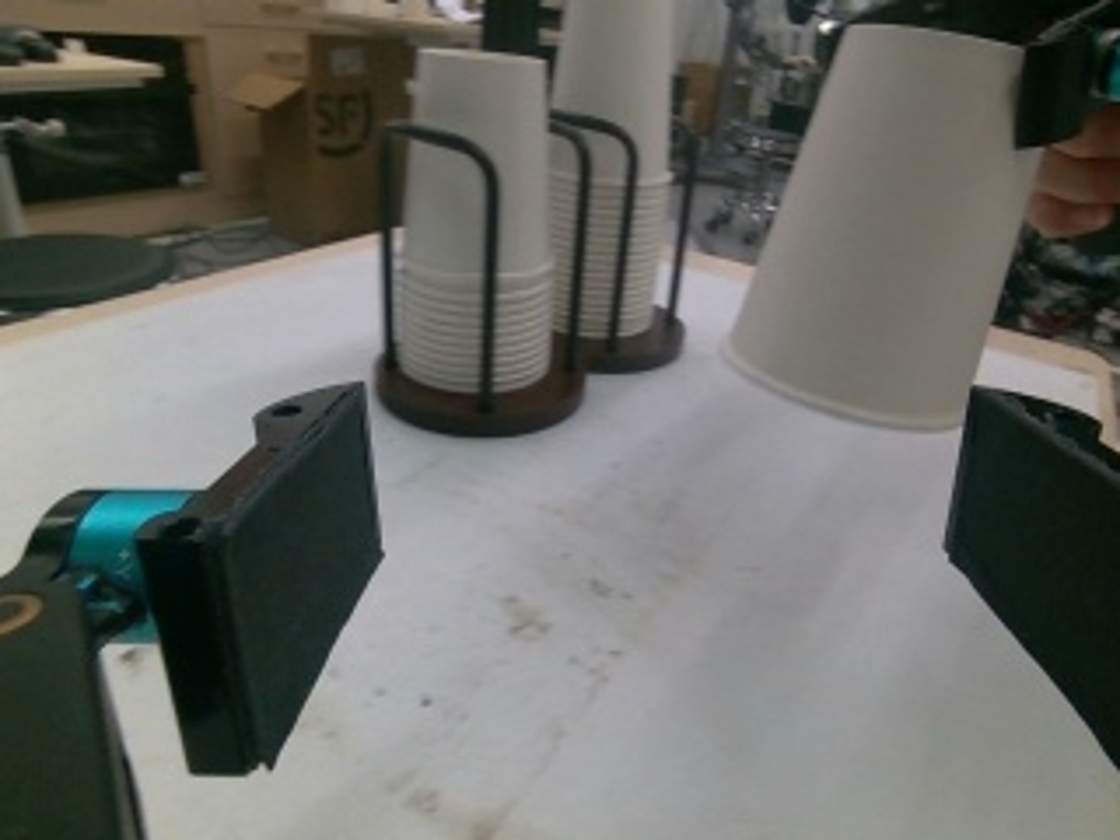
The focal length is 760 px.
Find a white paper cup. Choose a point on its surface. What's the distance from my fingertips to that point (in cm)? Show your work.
Where the fingertips would meet: at (660, 470), depth ≈ 11.4 cm
White paper cup: at (869, 302), depth ≈ 18.8 cm
Forward = object depth - fingertip depth = 18.8 - 11.4 = 7.4 cm
Right of the fingertips ≈ 5.8 cm
Down from the fingertips ≈ -3.7 cm
Straight-line distance = √(forward² + right² + down²) = √(7.4² + 5.8² + (-3.7)²) = 10.1 cm
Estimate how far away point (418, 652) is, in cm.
23.5
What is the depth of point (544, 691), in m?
0.227
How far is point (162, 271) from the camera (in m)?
1.129
